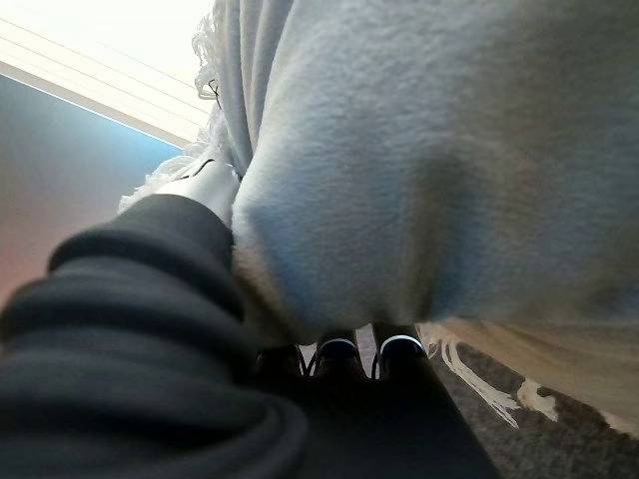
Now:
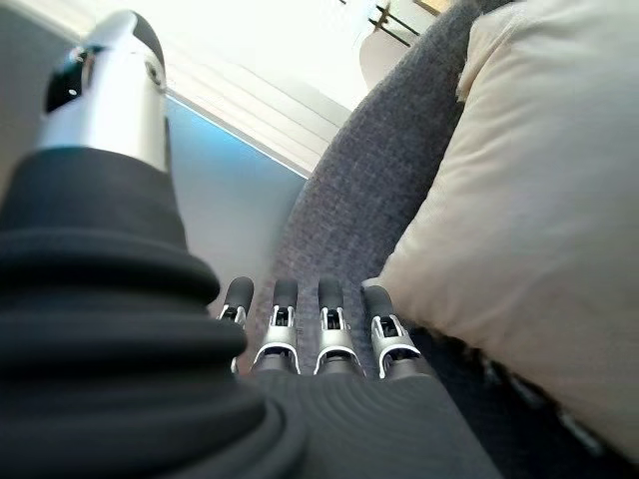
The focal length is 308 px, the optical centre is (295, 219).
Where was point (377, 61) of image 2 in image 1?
hidden
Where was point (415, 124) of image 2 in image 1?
hidden
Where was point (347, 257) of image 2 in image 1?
hidden
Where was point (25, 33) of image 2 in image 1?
out of view
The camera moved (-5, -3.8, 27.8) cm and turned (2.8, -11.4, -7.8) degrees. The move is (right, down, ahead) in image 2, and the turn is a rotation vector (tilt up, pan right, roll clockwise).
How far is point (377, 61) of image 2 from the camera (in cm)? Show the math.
Match in image 1: hidden, so can't triangulate
Depth by eye ≈ 144.6 cm
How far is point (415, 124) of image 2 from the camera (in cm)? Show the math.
Match in image 1: hidden, so can't triangulate
Depth by eye ≈ 47.5 cm
